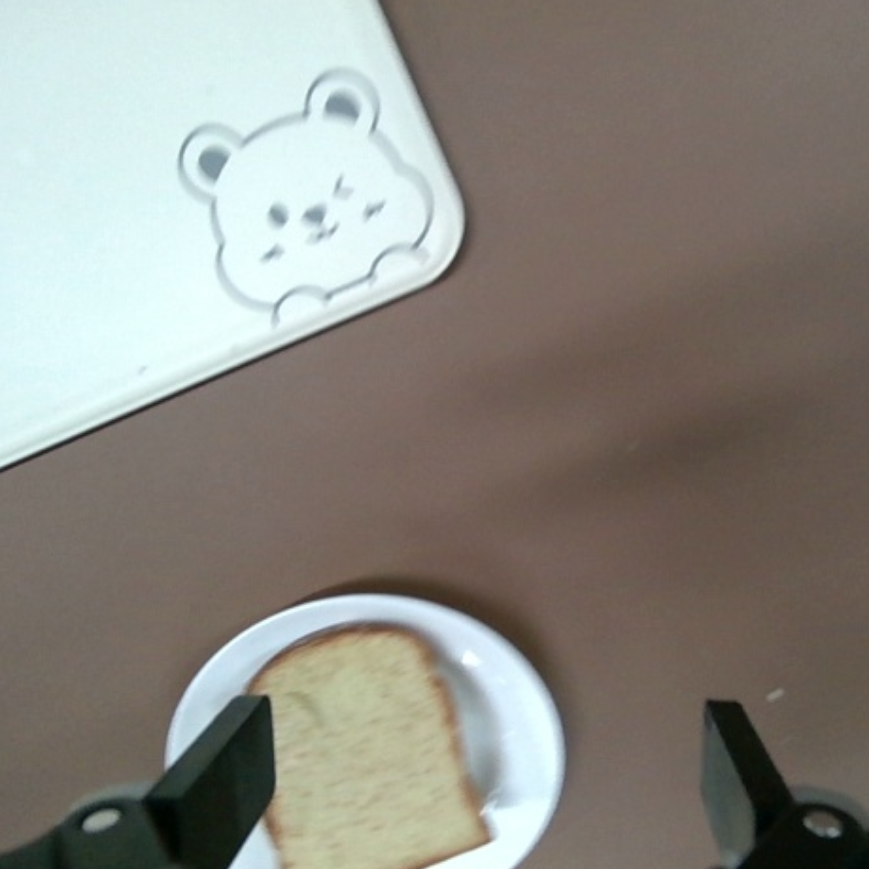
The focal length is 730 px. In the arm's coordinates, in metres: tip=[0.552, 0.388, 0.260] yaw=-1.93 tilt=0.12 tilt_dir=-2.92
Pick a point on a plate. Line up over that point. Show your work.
Plate: pixel (503, 699)
Going straight down, the gripper lands at: (487, 458)
Gap right in the image ≈ 0.005 m
Gap up in the image ≈ -0.140 m
Image right, in the arm's axes = (cos(yaw), sin(yaw)) = (cos(-1.93), sin(-1.93)) = (-0.352, -0.936)
Image up, in the arm's axes = (-sin(yaw), cos(yaw)) = (0.936, -0.352)
Move = gap right × image right + gap up × image up = 0.005 × (-0.352, -0.936) + (-0.140) × (0.936, -0.352) = (-0.133, 0.045) m
Goal = tip + move = (0.552, 0.388) + (-0.133, 0.045) = (0.419, 0.433) m
Distance to move = √((-0.133)² + 0.045²) = 0.140 m
Lined up already (within 0.02 m)? 0.140 ≥ 0.02, so no
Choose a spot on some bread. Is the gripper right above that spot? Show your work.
Bread: pixel (376, 800)
Going straight down, the gripper lands at: (487, 458)
Gap right in the image ≈ -0.066 m
Gap up in the image ≈ -0.179 m
Image right, in the arm's axes = (cos(yaw), sin(yaw)) = (cos(-1.93), sin(-1.93)) = (-0.352, -0.936)
Image up, in the arm's axes = (-sin(yaw), cos(yaw)) = (0.936, -0.352)
Move = gap right × image right + gap up × image up = -0.066 × (-0.352, -0.936) + (-0.179) × (0.936, -0.352) = (-0.144, 0.125) m
Goal = tip + move = (0.552, 0.388) + (-0.144, 0.125) = (0.408, 0.513) m
Distance to move = √((-0.144)² + 0.125²) = 0.191 m
Lined up (within 0.02 m)? 0.191 ≥ 0.02, so no
